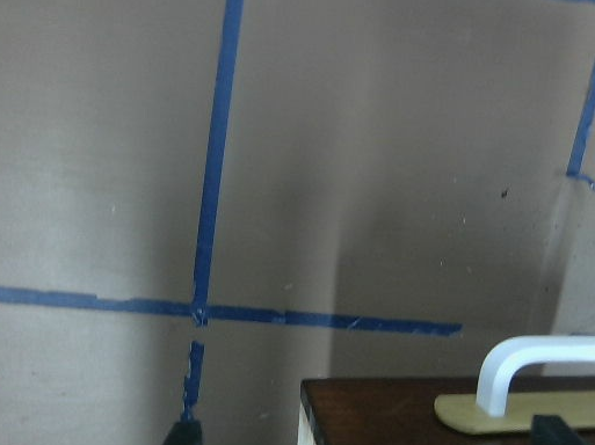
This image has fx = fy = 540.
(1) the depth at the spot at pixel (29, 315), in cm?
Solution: 33.4
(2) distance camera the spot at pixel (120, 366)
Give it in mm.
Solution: 348
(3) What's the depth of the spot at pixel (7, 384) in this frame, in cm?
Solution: 34.0
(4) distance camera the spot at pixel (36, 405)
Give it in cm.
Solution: 34.5
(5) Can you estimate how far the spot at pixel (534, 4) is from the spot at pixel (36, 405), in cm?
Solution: 40.8
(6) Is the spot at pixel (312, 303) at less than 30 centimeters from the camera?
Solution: no
